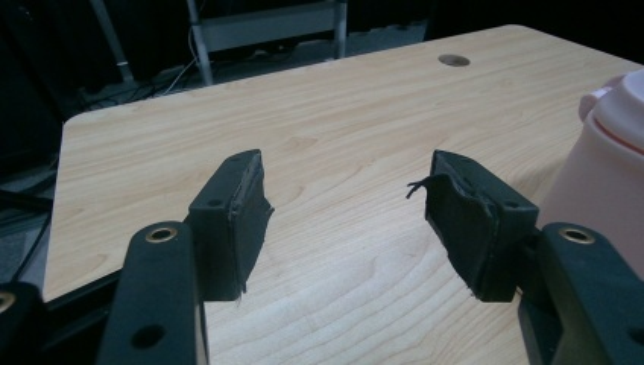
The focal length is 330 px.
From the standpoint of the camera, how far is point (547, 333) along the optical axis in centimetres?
6.5

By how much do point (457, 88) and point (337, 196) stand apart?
0.898 feet

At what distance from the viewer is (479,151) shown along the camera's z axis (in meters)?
0.351

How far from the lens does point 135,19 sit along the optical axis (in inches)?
68.09

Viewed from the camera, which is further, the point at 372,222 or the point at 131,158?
the point at 131,158

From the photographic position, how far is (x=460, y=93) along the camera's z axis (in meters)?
0.445

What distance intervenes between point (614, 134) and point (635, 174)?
0.019 meters

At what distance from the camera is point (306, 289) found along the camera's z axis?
0.232 m

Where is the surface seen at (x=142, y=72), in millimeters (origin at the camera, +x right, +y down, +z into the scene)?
(-1046, -642, 1902)

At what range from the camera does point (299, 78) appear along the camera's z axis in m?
0.478

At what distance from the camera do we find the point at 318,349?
0.202 meters

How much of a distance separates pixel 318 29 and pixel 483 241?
1.874m

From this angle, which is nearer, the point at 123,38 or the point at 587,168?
the point at 587,168

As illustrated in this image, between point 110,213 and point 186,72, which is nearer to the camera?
point 110,213

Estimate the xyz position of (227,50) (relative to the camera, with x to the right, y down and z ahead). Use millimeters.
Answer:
(-584, -810, 2019)

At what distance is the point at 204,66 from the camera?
5.244 ft

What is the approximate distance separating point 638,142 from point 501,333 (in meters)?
0.135
